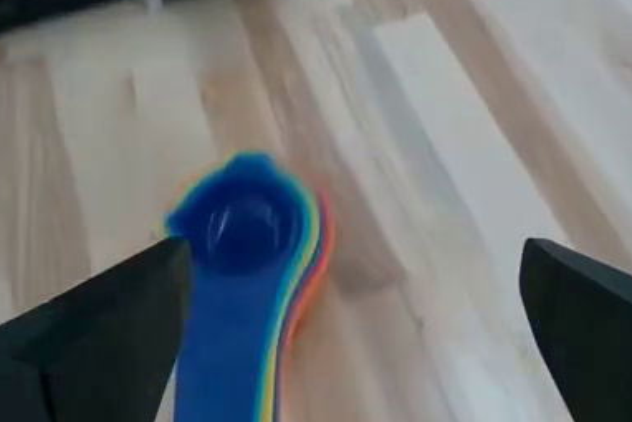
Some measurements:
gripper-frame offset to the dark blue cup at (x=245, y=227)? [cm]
It's 4.1 centimetres to the left, 5.3 centimetres down and 12.3 centimetres forward in the gripper's frame.

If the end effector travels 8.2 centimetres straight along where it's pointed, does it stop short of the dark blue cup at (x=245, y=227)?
yes

